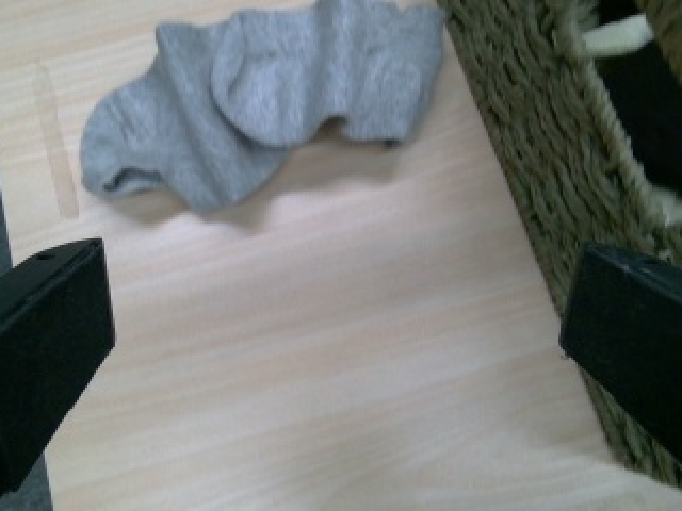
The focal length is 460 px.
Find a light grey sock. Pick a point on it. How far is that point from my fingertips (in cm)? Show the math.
Where the fingertips would meet: pixel (346, 264), depth ~ 11.2 cm
Light grey sock: pixel (337, 58), depth ~ 19.5 cm
Ahead = object depth - fingertip depth = 19.5 - 11.2 = 8.3 cm
Right of the fingertips ~ 0.4 cm
Down from the fingertips ~ -8.6 cm
Distance = sqrt(ahead**2 + right**2 + down**2) = sqrt(8.3**2 + 0.4**2 + (-8.6)**2) = 12.0 cm
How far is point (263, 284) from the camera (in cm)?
21.8
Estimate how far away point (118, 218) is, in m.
0.23
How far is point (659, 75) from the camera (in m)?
0.18
